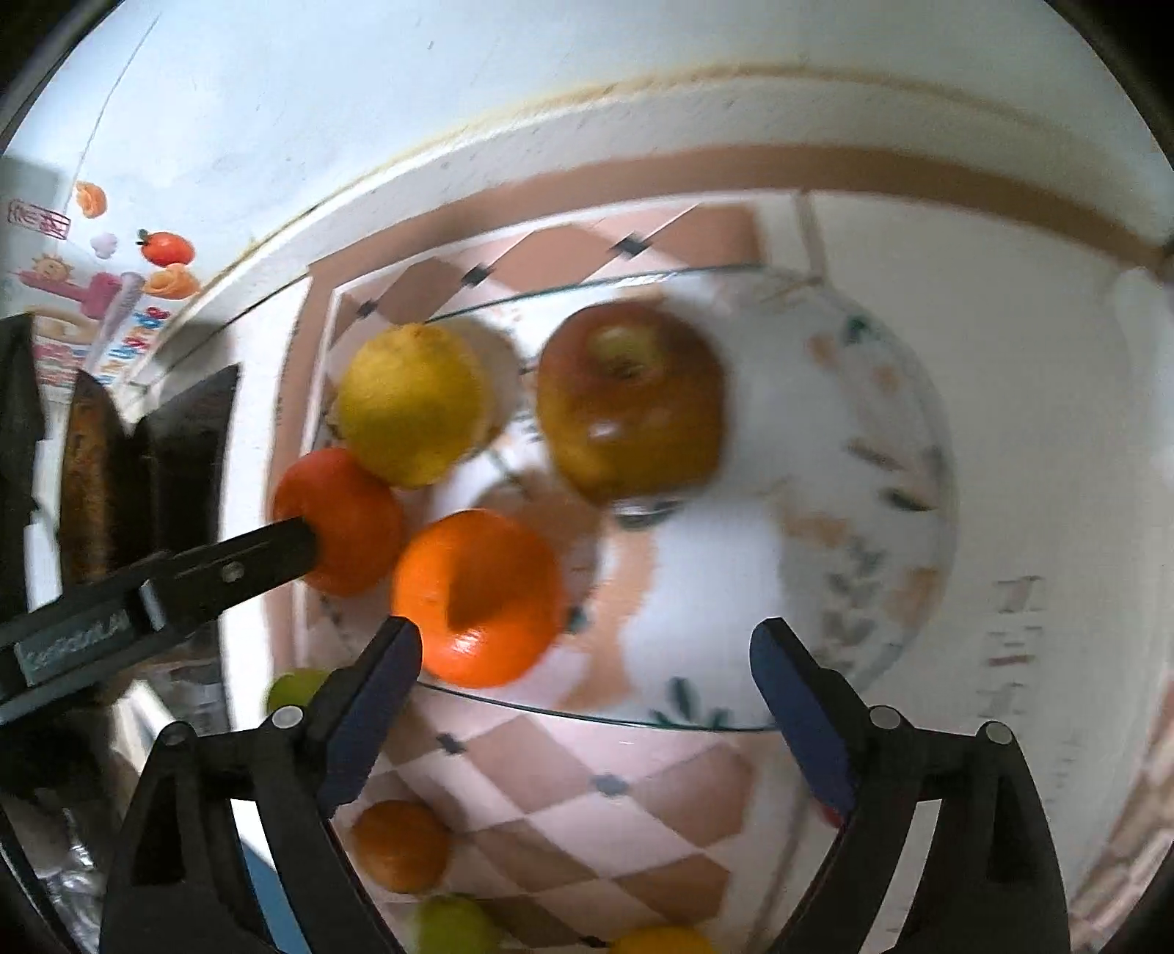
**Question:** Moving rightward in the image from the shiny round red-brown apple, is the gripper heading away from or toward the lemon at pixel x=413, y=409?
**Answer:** away from

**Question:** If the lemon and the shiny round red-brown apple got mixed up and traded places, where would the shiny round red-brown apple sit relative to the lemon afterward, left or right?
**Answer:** left

